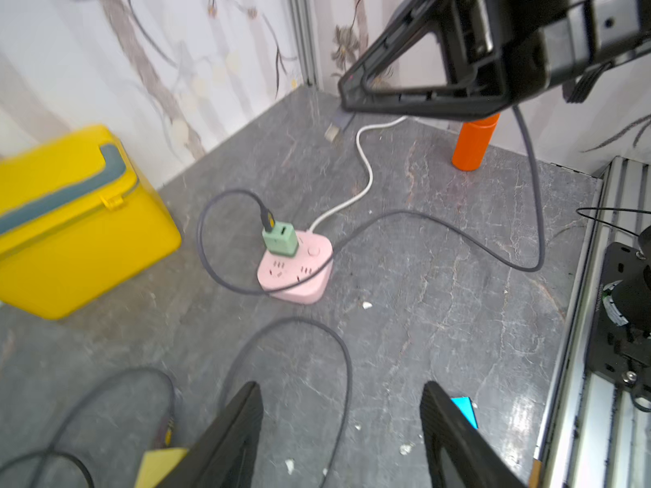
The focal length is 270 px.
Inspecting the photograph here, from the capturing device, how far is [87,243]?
37.1 centimetres

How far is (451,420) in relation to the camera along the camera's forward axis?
0.07 m

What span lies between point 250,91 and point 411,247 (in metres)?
0.55

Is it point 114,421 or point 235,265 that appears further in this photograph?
point 235,265

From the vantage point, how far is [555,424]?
28.6cm

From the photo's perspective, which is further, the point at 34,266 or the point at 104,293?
the point at 104,293

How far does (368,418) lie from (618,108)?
0.64 meters

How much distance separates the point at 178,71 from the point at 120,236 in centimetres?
34.6

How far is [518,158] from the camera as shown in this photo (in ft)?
1.70

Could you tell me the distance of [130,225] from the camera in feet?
1.29

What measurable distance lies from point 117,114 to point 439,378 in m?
0.65

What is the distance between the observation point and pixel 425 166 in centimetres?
52.9

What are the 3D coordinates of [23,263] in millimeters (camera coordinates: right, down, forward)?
(-359, 21, 341)

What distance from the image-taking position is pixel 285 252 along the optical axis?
39.4cm

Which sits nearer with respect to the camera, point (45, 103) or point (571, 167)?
point (45, 103)

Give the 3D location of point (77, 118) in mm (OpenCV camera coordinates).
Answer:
(-403, -191, 459)

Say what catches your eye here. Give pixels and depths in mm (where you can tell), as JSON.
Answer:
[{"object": "grey cable", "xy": [449, 225]}, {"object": "pink power strip", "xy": [298, 275], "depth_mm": 382}, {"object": "green charger", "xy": [281, 239], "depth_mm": 373}]

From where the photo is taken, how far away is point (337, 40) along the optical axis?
2.277 ft
